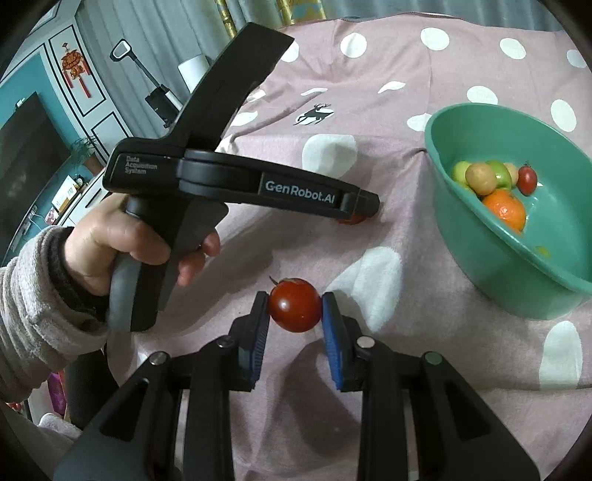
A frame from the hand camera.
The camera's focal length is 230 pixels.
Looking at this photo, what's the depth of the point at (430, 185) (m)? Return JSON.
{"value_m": 0.160}
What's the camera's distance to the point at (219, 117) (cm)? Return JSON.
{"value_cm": 8.7}
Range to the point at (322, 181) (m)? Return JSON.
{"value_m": 0.101}
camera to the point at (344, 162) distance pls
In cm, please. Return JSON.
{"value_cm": 23.7}
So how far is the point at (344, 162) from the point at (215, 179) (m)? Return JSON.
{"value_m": 0.187}
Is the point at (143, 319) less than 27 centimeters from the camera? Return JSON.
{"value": true}
